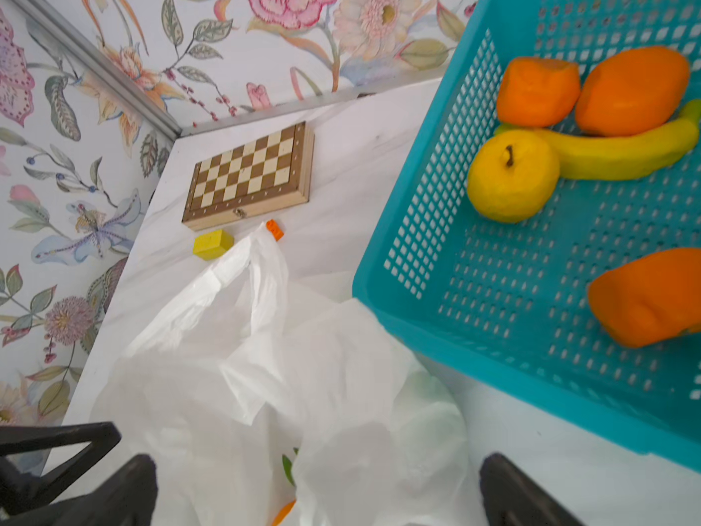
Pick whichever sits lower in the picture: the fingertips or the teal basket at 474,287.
the fingertips
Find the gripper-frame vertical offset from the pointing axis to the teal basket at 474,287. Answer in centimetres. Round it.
7cm down
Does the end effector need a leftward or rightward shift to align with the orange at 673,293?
right
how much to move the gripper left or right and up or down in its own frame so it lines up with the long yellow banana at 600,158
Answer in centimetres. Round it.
26cm to the right / 5cm up
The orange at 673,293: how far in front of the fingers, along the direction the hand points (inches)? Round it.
approx. 5in
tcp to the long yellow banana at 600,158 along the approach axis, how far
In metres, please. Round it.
approx. 0.25m
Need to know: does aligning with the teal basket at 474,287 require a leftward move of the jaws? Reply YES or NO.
NO
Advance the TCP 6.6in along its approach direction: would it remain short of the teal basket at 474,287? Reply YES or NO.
YES
